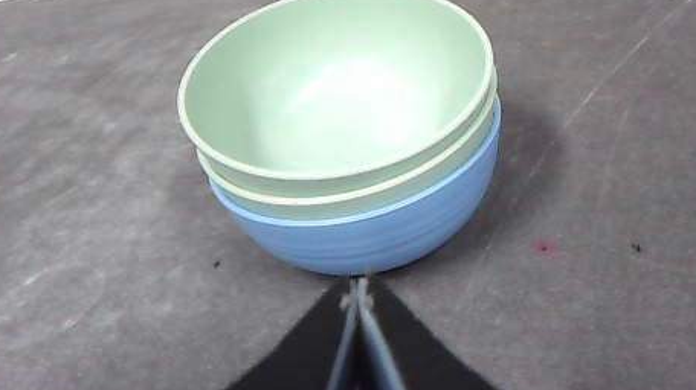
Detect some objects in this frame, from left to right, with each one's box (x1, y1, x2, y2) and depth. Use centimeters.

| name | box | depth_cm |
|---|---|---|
| light green bowl | [197, 78, 498, 219] | 26.0 |
| blue bowl | [211, 99, 501, 274] | 27.3 |

